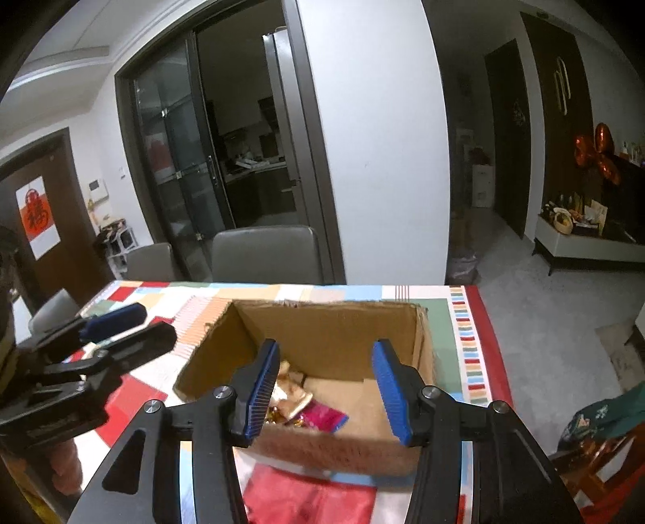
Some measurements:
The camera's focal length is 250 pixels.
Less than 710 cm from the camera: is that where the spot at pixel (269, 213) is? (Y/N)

Y

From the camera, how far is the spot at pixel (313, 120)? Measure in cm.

around 103.0 cm

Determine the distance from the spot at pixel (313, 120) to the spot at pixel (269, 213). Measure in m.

around 2.628 m

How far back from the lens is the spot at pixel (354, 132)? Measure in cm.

around 102.6 cm

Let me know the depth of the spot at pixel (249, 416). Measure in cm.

around 7.0 cm

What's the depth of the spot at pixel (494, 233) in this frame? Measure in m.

around 2.165 m

